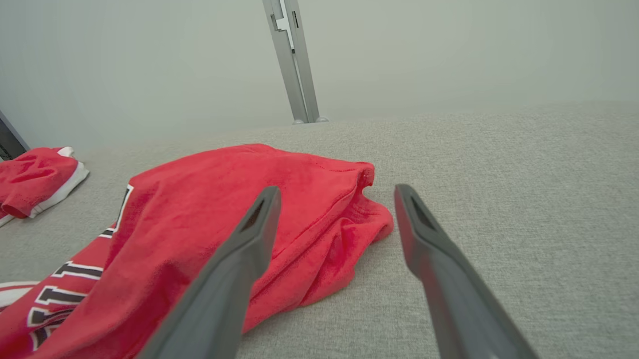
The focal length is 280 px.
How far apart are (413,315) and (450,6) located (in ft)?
2.085

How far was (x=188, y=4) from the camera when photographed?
0.646 meters

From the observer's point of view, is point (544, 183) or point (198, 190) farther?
point (544, 183)

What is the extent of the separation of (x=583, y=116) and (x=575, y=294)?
273mm

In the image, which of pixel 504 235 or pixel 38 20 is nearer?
pixel 504 235

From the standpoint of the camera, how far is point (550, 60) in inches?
23.46

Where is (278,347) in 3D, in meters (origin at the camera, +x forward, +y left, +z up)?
(0.172, 0.025, -0.102)

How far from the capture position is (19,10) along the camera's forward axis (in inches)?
27.46

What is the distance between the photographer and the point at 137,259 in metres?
0.164

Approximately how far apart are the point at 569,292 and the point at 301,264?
162 millimetres

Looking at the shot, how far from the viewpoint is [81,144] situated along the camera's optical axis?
93.3cm

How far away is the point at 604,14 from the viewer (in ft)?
1.731

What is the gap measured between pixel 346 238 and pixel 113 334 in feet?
0.481

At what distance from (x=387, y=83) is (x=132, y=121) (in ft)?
2.479

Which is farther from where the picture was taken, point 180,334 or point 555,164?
point 555,164

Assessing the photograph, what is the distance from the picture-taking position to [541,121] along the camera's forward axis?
326 millimetres

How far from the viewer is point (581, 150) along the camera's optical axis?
0.870 ft

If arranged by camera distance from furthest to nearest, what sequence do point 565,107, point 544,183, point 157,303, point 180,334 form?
point 565,107, point 544,183, point 157,303, point 180,334

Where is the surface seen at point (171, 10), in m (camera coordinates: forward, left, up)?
(0.659, 0.351, 0.402)

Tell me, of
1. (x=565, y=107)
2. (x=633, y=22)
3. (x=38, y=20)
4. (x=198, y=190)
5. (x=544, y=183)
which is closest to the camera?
(x=198, y=190)

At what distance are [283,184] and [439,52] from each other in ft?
1.916

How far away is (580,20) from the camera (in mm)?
543

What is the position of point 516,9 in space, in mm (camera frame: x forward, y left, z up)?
(552, -408, 353)
